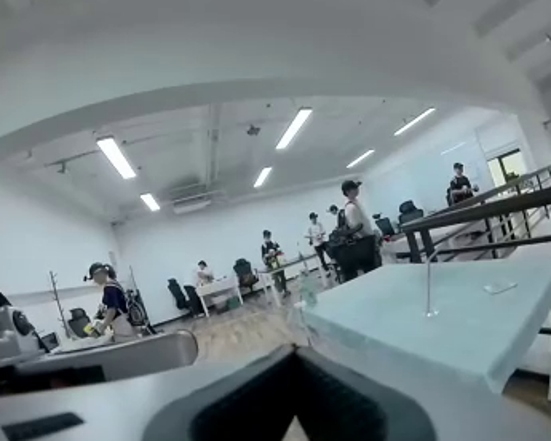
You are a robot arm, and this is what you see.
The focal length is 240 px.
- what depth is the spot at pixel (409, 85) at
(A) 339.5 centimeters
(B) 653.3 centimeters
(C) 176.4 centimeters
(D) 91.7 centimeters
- C
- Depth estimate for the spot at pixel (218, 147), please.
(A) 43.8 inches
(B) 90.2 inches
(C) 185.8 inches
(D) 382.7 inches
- C
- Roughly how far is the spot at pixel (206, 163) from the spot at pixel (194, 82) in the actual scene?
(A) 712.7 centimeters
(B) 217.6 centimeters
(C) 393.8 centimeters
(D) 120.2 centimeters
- C
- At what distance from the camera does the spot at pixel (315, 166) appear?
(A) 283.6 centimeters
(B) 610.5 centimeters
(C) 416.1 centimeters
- B
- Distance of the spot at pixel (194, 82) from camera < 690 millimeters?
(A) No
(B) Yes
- A
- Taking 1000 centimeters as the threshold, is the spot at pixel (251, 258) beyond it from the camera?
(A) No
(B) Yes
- A
